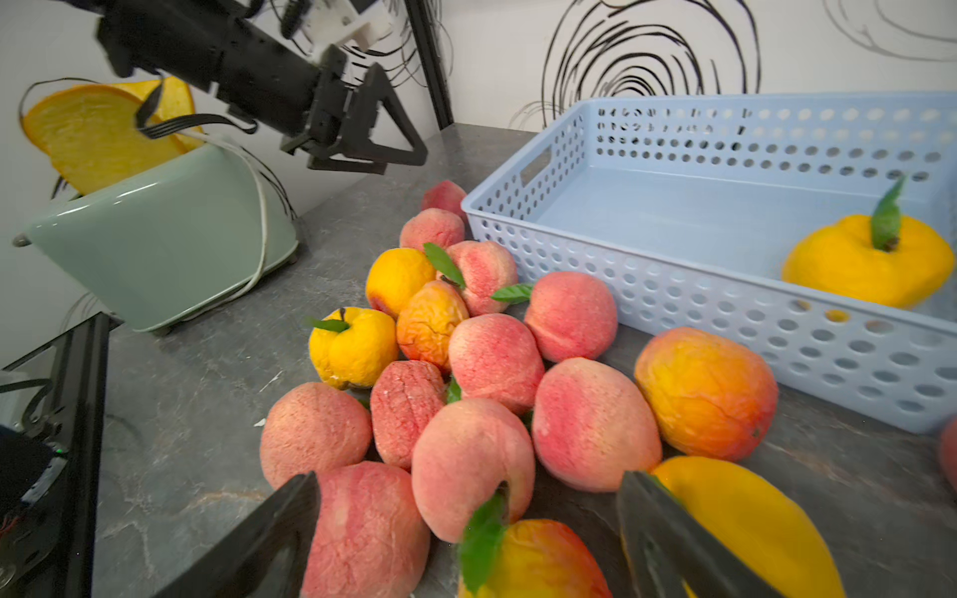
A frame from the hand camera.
From the camera's view, which side of the red peach near <473, 451> should I push, right or left, to slide it away from the pink peach near <317, 432>?
left
To decrease the gap between the pink peach near <317, 432> and the red peach near <473, 451> by moving only the pink peach near <317, 432>, do I sweep it left or right in the image?
right
